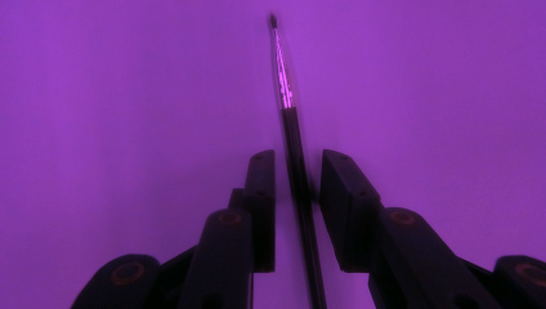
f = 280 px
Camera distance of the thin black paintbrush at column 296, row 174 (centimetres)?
About 11.0cm.

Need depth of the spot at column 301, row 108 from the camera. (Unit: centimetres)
About 11.1cm.

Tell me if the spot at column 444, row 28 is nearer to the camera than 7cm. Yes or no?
No.

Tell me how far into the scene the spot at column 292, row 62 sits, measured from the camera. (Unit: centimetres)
About 11.1cm.

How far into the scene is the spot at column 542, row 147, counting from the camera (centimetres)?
About 11.2cm.

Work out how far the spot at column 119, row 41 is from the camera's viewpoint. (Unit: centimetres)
About 11.1cm.

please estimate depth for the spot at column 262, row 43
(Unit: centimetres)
About 11.0cm.

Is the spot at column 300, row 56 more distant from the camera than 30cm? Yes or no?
No.

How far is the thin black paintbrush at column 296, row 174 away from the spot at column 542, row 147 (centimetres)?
About 10.0cm.

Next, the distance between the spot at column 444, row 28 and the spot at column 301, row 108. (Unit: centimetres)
About 6.5cm.

